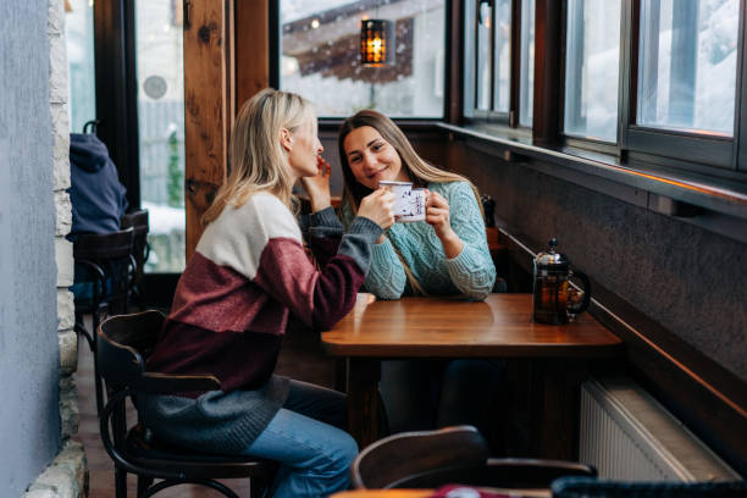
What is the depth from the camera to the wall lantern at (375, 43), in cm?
585.5
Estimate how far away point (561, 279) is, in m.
2.127
